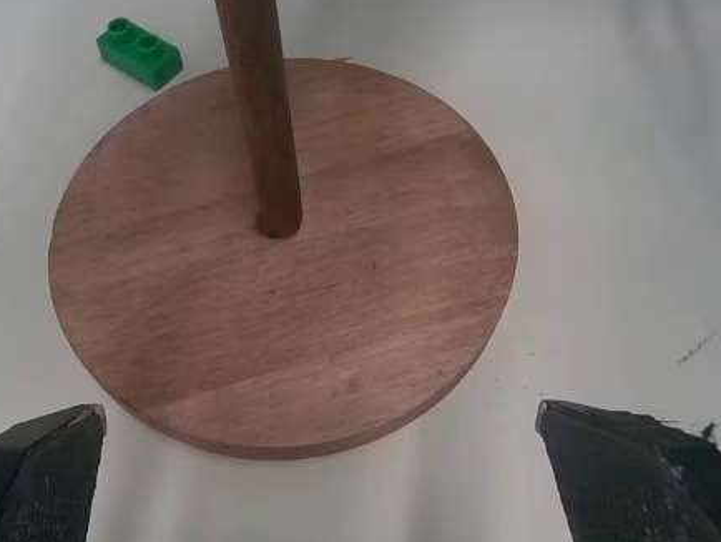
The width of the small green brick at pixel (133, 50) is 2 centimeters.
